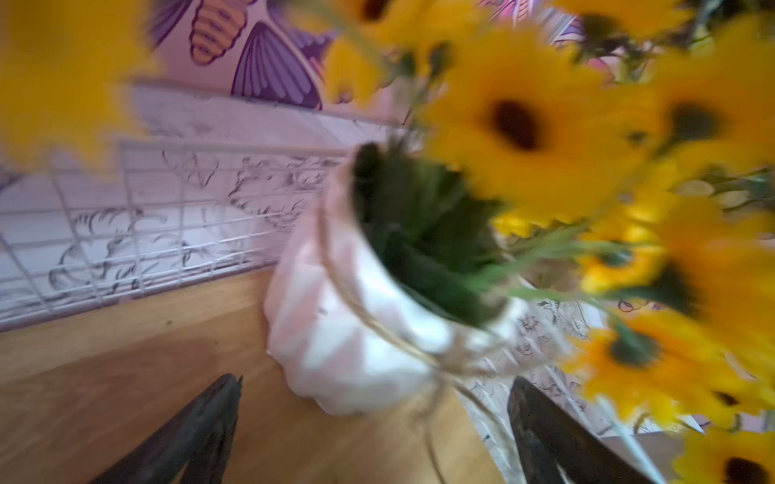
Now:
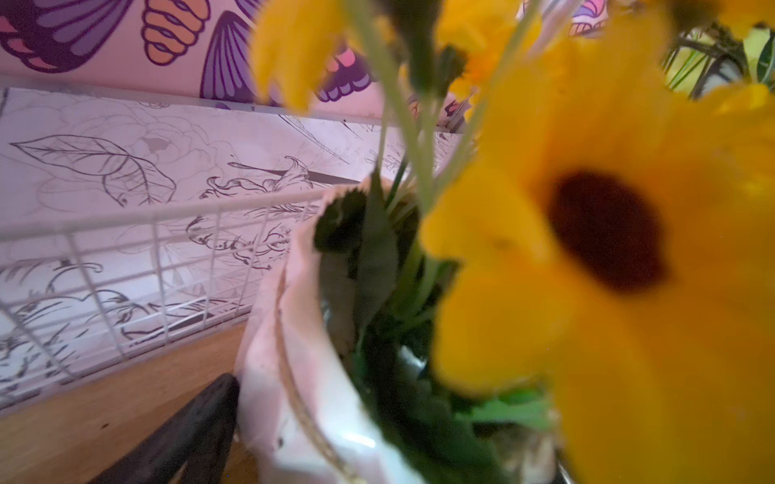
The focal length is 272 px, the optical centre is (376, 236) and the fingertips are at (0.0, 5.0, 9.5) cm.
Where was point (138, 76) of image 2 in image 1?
[183, 73]
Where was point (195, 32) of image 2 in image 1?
[233, 38]
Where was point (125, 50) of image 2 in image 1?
[175, 51]
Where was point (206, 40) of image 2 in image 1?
[241, 45]
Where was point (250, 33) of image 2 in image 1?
[278, 40]
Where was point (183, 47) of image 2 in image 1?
[221, 51]
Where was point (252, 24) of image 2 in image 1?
[280, 33]
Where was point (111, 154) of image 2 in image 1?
[167, 132]
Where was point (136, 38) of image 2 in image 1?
[185, 41]
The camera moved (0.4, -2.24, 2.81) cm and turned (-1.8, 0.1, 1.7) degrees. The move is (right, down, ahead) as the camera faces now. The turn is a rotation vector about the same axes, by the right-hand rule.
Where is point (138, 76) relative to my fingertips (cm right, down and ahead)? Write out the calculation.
In image 1: (183, 73)
Lens distortion: small
Corrected for the turn = (183, 73) rotated by (1.8, -0.1, -1.7) degrees = (174, 67)
Disparity in x = 174 - 138 = 36 px
Pixels from centre = 174 - 376 = -202 px
Depth = (focal length × move right - pixels from centre × move ahead) / disparity = (272 × 0.4 - (-202) × 2.81) / 36 = (108.8 - (-567.62)) / 36 = 676.42 / 36 = 18.8 cm
Right of the camera ≈ -16.4 cm
Down from the camera ≈ -10.4 cm
From the fingertips = (right, down, depth) - fingertips = (-16.4, -10.4, 18.8) - (0.0, 5.0, 9.5) = (-16.4, -15.4, 9.3) cm
Between the fingers? no
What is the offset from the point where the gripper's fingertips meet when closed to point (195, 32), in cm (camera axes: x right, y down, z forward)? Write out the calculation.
In image 1: (233, 38)
Lens distortion: small
Corrected for the turn = (233, 38) rotated by (1.8, -0.1, -1.7) degrees = (223, 29)
Disparity in x = 223 - 195 = 28 px
Pixels from centre = 223 - 376 = -153 px
Depth = (focal length × move right - pixels from centre × move ahead) / disparity = (272 × 0.4 - (-153) × 2.81) / 28 = (108.8 - (-429.93)) / 28 = 538.73 / 28 = 19.2 cm
Right of the camera ≈ -12.7 cm
Down from the camera ≈ -13.6 cm
From the fingertips = (right, down, depth) - fingertips = (-12.7, -13.6, 19.2) - (0.0, 5.0, 9.5) = (-12.7, -18.6, 9.7) cm
Between the fingers? no
